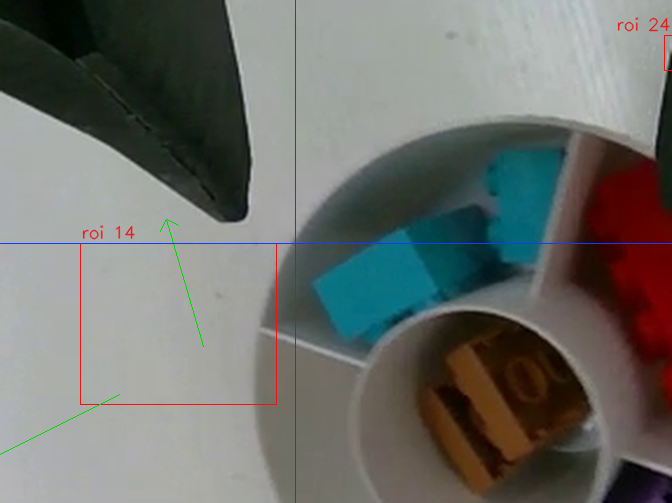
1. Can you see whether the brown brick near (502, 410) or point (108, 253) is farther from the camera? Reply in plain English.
Point (108, 253) is farther.
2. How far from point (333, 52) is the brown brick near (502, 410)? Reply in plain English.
That's roughly 17.0 cm.
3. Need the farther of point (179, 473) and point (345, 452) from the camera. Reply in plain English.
Point (179, 473) sits farther back.
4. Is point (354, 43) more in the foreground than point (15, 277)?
yes
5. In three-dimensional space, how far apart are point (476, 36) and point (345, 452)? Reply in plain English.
Looks like 15.0 cm.
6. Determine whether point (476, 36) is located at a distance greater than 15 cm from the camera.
yes
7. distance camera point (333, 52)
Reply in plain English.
Close to 34.8 cm.
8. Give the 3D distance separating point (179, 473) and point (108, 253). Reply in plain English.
About 9.8 cm.
